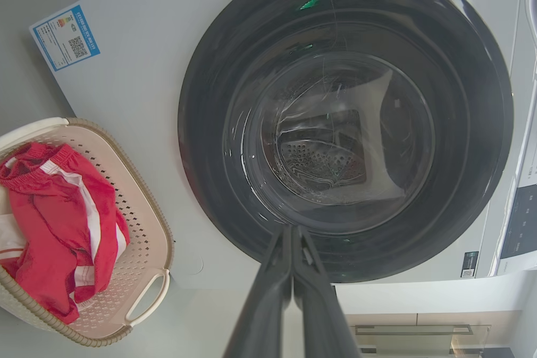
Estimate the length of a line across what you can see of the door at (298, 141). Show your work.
Real size ~ 41.4 cm
Edges: (179, 141), (510, 141)
Size in pixels = 510 - 179 = 331 px
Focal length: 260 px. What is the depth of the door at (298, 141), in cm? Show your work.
Depth = focal length * real size / size in pixels = 260 * 41.4 / 331 = 32.5 cm
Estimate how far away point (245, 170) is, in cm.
44.3
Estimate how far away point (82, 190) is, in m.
0.365
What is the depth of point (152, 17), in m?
0.315
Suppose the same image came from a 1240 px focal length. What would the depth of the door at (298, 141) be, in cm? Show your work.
Depth = focal length * real size / size in pixels = 1240 * 41.4 / 331 = 155.1 cm
